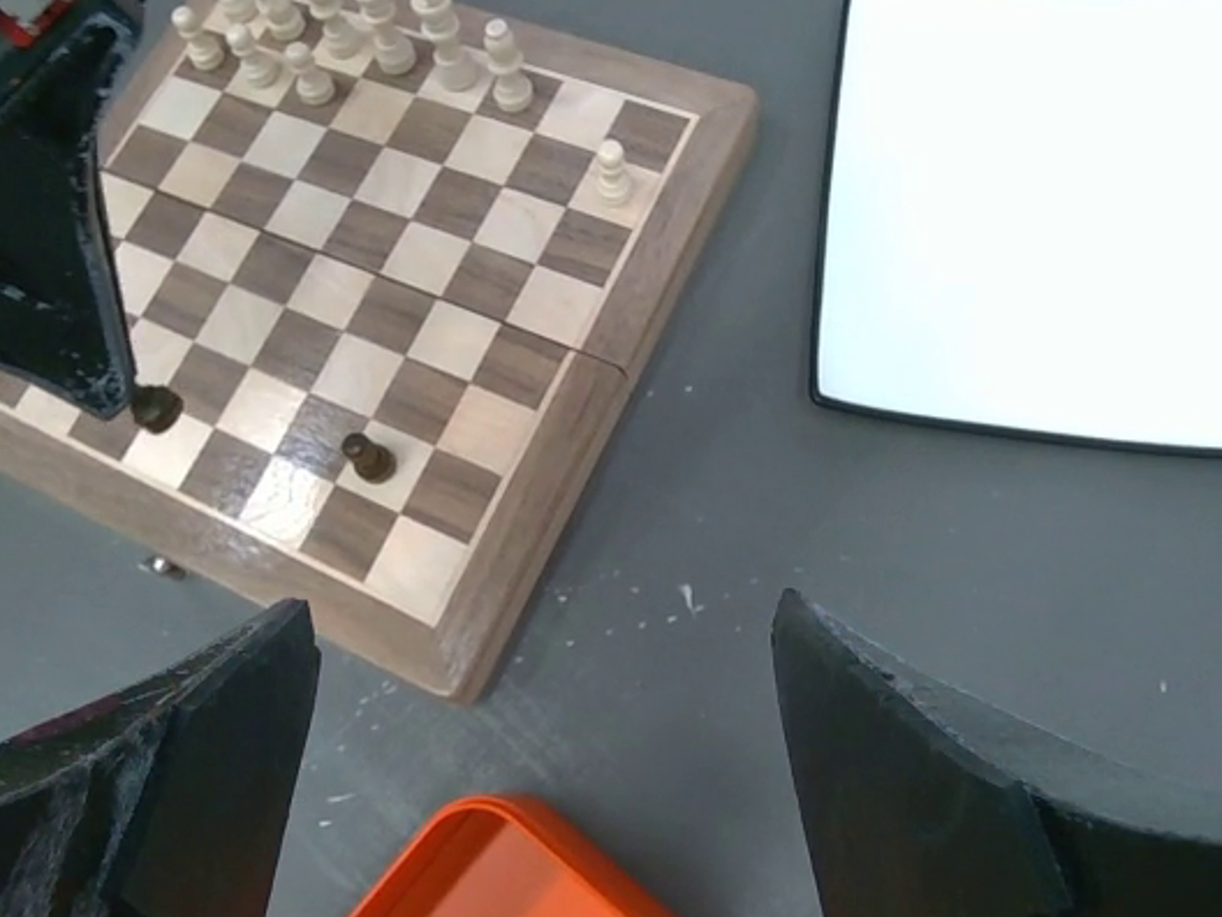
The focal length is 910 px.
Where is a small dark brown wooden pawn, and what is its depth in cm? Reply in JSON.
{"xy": [371, 459], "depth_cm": 35.0}
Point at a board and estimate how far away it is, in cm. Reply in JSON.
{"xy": [396, 262], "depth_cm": 38.6}
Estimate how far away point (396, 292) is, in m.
0.381
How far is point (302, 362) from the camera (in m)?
0.378
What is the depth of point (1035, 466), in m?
0.349
